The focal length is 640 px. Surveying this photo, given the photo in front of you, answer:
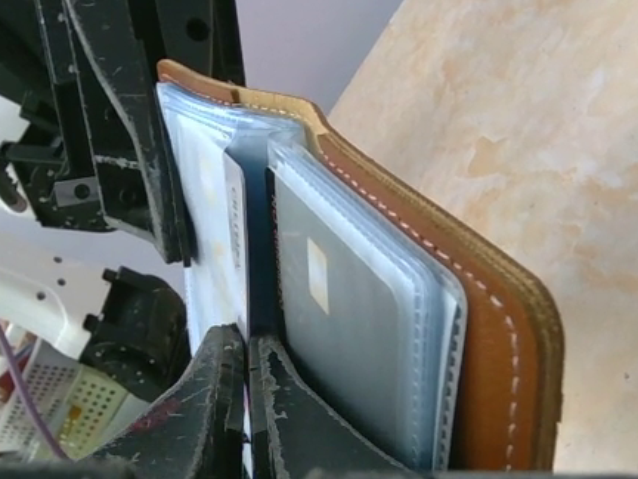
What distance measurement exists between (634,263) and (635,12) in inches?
5.93

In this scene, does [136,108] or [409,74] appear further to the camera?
[409,74]

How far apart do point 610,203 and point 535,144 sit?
7.8cm

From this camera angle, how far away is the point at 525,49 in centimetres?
42.5

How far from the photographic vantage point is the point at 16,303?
0.473 metres

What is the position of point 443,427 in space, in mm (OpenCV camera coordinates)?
(15, 23, 80)

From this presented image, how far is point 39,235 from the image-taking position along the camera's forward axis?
79.9 centimetres

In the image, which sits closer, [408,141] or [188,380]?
[188,380]

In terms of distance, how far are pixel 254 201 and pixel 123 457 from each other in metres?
0.058

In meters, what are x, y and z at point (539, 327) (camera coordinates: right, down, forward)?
(0.024, 0.010, 0.072)

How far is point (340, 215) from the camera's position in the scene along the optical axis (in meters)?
0.092

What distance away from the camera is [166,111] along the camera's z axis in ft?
0.580

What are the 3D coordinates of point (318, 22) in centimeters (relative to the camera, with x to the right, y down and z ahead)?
(-0.2, -24.1, 71.8)

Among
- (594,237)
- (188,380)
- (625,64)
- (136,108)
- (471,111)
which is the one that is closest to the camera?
(188,380)

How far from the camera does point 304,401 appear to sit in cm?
9.6

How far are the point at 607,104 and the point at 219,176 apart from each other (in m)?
0.267

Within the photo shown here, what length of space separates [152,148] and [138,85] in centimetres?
2.7

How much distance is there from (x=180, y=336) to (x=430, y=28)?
0.347m

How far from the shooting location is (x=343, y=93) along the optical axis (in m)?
0.712

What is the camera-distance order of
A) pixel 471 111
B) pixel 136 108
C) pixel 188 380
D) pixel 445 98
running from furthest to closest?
pixel 445 98 → pixel 471 111 → pixel 136 108 → pixel 188 380

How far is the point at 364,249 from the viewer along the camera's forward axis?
0.287ft

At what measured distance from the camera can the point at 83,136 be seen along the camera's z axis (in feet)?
0.787

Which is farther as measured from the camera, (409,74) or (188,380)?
(409,74)
